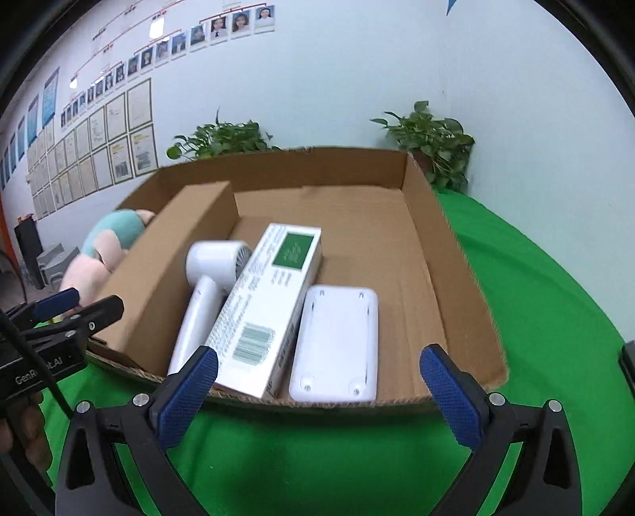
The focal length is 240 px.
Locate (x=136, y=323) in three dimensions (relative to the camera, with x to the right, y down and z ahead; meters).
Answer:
(-0.132, 0.038, 0.142)

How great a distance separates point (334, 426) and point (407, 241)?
219 millimetres

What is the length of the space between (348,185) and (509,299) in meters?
0.313

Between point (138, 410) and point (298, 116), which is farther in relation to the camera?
point (298, 116)

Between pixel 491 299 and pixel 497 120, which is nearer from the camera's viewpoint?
pixel 491 299

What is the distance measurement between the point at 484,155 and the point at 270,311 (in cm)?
102.8

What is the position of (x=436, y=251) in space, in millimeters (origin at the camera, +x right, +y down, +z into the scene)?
(126, -22, 232)

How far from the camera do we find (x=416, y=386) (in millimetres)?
163

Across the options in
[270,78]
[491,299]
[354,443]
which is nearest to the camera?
[354,443]

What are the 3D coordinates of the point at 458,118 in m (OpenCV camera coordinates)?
(0.685, -0.735, 0.844)

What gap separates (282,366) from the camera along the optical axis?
0.535 feet

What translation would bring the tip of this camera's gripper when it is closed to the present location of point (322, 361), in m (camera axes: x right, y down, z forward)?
(0.003, 0.022, 0.025)

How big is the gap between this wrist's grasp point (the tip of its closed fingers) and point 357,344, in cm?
4.4

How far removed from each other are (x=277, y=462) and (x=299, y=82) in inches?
52.69

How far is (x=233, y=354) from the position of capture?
0.502 ft

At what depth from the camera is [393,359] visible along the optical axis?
0.181 metres

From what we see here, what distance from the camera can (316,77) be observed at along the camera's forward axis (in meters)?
0.912

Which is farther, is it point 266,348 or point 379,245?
point 379,245

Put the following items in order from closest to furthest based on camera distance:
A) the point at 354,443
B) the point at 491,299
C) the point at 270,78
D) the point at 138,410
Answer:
the point at 138,410
the point at 354,443
the point at 491,299
the point at 270,78

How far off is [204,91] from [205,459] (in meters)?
1.521

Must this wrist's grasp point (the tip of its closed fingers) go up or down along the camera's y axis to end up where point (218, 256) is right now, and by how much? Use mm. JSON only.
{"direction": "up", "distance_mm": 51}

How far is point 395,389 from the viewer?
16.3cm

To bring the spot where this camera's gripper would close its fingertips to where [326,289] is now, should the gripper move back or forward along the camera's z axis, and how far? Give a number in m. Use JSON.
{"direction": "forward", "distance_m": 0.067}

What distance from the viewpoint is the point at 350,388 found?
0.457ft

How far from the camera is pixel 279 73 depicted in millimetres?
908

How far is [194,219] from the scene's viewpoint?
232mm

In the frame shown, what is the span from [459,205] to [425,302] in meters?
0.633
